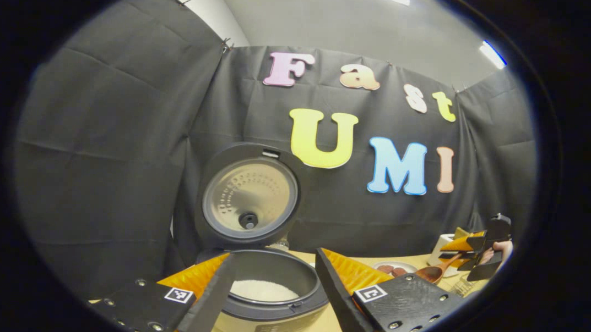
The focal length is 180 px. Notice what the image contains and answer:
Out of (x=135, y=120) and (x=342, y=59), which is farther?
(x=342, y=59)

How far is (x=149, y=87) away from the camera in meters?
0.511

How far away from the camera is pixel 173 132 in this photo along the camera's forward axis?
2.288 ft

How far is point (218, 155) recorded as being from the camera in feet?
0.940

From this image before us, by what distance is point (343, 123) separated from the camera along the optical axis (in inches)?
34.92

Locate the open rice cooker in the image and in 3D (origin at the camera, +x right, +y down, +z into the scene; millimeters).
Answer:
(266, 291), at (-58, 343, 315)

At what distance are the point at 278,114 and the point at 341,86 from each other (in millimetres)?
452

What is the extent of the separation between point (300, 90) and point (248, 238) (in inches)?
36.21

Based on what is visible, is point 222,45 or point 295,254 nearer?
point 295,254

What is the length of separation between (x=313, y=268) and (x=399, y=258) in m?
0.704

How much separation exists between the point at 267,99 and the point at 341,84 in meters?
0.471

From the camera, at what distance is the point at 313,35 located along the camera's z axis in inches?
77.44

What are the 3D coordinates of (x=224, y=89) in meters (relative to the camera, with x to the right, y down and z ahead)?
(-0.415, -0.535, 0.911)

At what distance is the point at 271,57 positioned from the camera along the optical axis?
1.014 m

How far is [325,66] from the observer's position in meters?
0.996

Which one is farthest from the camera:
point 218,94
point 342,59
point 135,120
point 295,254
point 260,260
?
point 342,59

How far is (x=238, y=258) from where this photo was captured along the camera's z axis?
0.346m

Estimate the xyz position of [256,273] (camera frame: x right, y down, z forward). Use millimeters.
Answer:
(-89, 313, 363)
